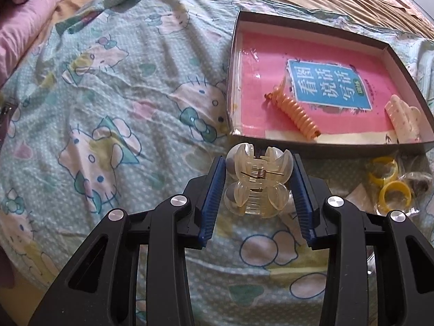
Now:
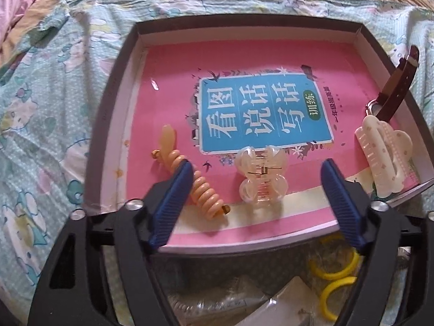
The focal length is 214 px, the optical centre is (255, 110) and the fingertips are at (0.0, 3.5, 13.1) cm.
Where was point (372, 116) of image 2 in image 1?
[396, 96]
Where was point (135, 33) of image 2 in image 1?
[238, 19]
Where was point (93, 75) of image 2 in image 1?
[202, 38]
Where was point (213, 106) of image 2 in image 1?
[300, 76]
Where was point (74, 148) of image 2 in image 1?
[188, 85]
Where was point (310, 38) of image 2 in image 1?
[353, 49]
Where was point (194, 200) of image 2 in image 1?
[299, 126]
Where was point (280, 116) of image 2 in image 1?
[341, 89]
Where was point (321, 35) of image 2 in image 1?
[360, 48]
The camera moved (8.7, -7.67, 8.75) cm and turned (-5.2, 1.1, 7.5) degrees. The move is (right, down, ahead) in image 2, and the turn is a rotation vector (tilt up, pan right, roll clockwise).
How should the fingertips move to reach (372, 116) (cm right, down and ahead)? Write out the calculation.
Match in image 1: (396, 96)
Lens distortion: too large to triangulate
Depth ≈ 17.8 cm
Right of the camera ≈ 10.8 cm
Down from the camera ≈ 0.6 cm
From the fingertips = (right, down, depth) - fingertips = (10.8, 0.6, 17.8) - (0.0, 3.5, 13.1) = (10.8, -2.9, 4.7) cm
Between the fingers? no
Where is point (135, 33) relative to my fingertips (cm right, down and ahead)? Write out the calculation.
Match in image 1: (238, 19)
Lens distortion: too large to triangulate
Depth ≈ 20.6 cm
Right of the camera ≈ -13.9 cm
Down from the camera ≈ -8.8 cm
From the fingertips = (right, down, depth) - fingertips = (-13.9, -8.8, 20.6) - (0.0, 3.5, 13.1) = (-13.9, -12.3, 7.5) cm
Between the fingers? no
